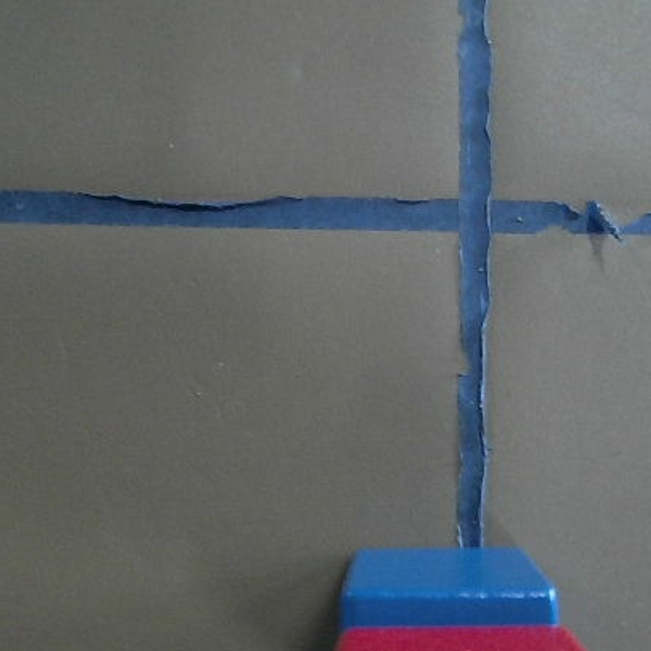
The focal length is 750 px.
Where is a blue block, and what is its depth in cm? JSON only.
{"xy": [491, 586], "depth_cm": 17.7}
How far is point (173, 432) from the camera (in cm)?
21.9
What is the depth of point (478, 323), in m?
0.224
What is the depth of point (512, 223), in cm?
22.6
